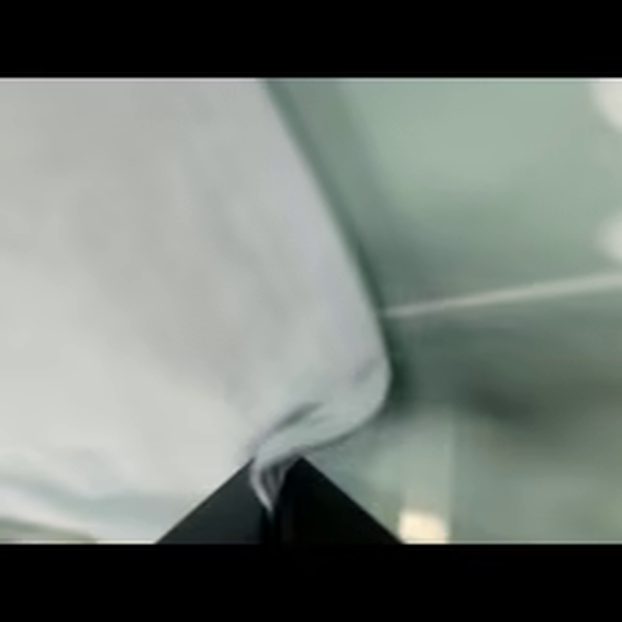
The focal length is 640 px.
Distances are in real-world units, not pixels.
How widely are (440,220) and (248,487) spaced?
8.2 centimetres

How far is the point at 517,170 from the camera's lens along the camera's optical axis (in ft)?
0.37

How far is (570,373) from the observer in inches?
5.19

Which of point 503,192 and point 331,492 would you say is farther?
point 331,492

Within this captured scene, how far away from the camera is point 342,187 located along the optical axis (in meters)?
0.13

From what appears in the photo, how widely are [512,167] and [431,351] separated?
0.155 feet

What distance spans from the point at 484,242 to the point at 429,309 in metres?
0.02

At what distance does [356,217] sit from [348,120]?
0.067 feet

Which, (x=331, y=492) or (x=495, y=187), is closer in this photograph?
(x=495, y=187)

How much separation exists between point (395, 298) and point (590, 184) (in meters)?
0.05

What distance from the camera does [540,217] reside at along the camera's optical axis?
11.5cm

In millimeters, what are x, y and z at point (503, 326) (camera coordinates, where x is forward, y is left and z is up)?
(133, -49, 4)

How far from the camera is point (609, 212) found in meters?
0.11

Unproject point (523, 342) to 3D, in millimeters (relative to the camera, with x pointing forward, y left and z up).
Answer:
(133, -53, 1)

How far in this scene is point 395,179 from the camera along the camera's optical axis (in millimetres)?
125

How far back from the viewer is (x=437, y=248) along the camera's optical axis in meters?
0.13

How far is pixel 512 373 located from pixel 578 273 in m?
0.03

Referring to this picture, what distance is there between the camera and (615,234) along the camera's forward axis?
0.11 m

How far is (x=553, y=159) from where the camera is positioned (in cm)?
10.9

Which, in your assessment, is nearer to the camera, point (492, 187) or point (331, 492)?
point (492, 187)

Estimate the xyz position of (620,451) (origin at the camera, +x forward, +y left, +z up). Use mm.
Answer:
(136, -75, -23)
